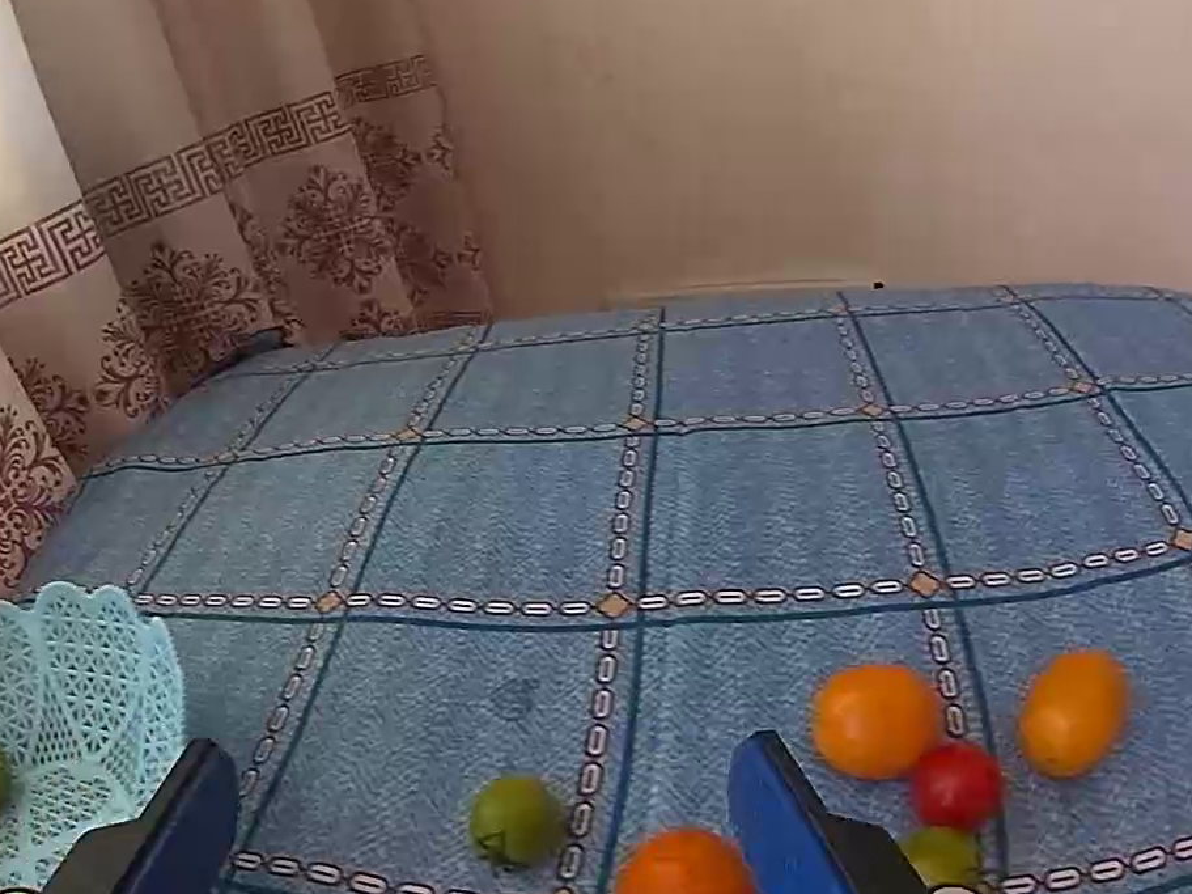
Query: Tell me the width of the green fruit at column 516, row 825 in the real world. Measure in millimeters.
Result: 29 millimetres
